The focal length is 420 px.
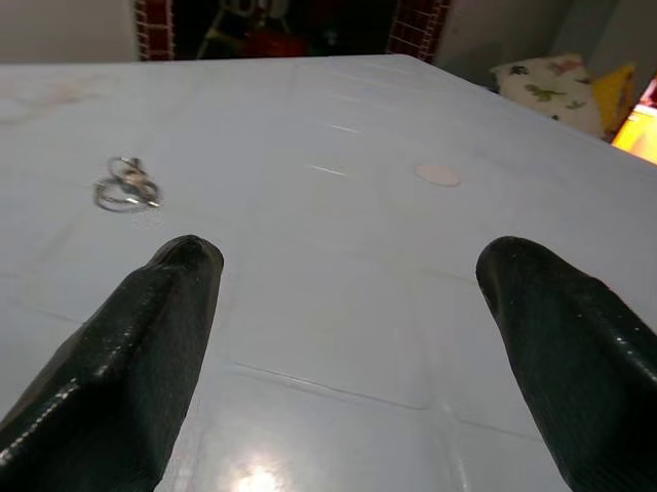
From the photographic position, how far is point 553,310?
73 millimetres

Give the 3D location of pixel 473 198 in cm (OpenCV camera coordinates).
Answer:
(13.3, -3.8, 38.8)

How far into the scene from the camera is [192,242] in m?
0.09

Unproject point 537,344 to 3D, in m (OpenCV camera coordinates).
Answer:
(0.039, 0.020, 0.078)

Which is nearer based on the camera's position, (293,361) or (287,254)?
(293,361)

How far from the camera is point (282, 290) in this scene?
0.801ft

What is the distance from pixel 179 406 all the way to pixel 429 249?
25.2cm

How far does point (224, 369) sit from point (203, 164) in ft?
0.66

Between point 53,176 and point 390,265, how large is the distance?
9.78 inches

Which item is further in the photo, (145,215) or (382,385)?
(145,215)

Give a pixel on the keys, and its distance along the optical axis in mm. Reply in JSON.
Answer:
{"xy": [125, 186], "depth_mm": 300}

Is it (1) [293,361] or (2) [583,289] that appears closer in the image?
(2) [583,289]

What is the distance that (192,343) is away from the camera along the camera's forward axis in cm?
8.2

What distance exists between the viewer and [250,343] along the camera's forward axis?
8.28 inches

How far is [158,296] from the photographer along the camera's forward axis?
0.07 meters

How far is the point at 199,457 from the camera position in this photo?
162 millimetres

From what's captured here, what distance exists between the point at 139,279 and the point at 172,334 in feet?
0.04

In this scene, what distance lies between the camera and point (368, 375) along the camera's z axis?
0.21 meters
